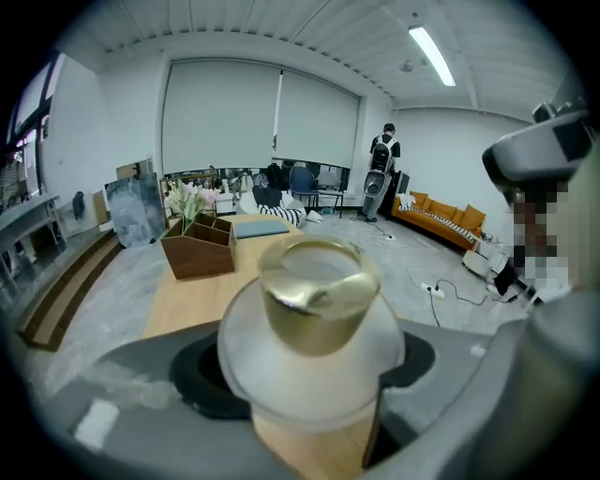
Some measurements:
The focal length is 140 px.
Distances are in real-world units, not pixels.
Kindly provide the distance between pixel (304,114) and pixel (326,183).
about 122 cm
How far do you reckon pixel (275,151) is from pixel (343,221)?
about 156 cm
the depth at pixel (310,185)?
about 221 cm
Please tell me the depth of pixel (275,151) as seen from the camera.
about 196 cm
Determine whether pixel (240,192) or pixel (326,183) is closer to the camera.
pixel (240,192)
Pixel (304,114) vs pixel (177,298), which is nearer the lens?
pixel (177,298)
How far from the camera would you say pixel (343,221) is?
about 220 cm
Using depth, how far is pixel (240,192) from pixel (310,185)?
about 110 cm
